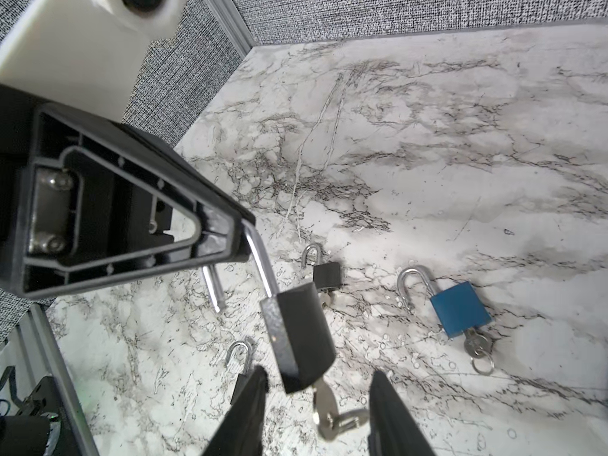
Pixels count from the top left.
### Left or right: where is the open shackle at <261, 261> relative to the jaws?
Left.

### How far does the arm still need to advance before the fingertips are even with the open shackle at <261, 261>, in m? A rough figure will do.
0.02 m.

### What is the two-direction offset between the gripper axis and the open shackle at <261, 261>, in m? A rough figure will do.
0.02 m to the left, 0.03 m up.

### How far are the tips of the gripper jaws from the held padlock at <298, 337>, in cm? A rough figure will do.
2 cm.

